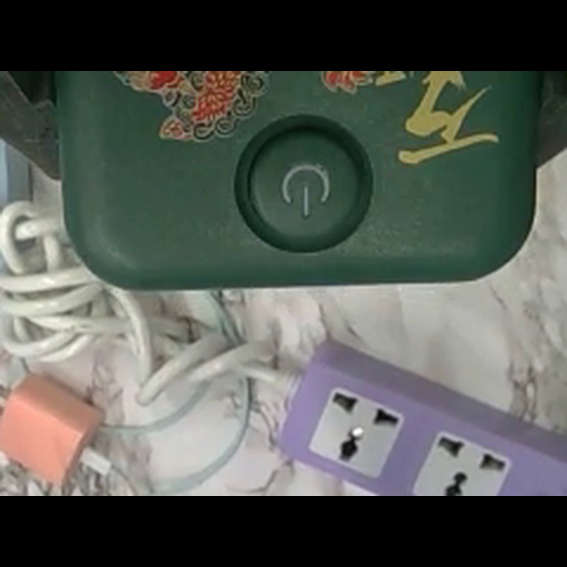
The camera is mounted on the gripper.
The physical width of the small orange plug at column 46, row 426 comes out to 4.4 cm.
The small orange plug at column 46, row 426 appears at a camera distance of 45.5 cm.
